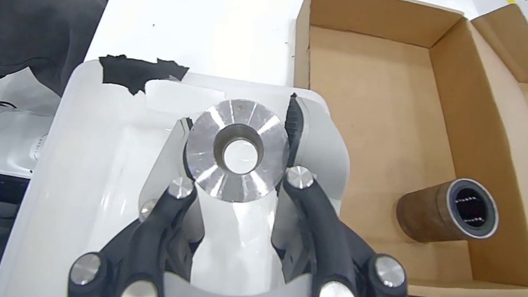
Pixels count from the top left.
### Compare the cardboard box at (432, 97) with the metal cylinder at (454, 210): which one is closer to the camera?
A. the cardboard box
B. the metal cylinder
B. the metal cylinder

